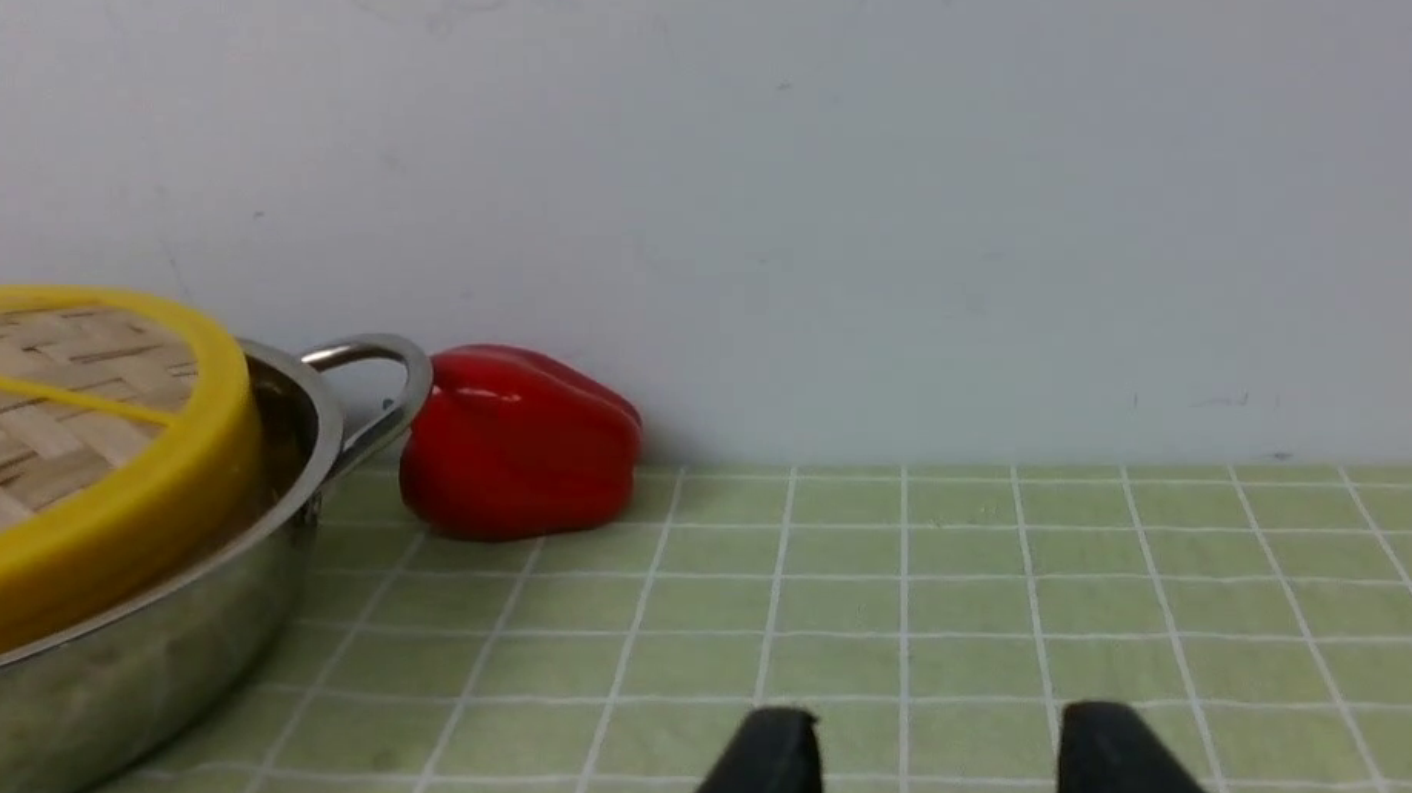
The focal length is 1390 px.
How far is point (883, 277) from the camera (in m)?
0.58
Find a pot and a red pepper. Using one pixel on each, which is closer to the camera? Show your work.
Pot: at (23, 724), depth ≈ 37.0 cm
Red pepper: at (522, 452), depth ≈ 53.3 cm
Comparison: 37.0 < 53.3
Closer: pot
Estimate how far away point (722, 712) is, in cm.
45.3
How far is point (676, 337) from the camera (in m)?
0.59
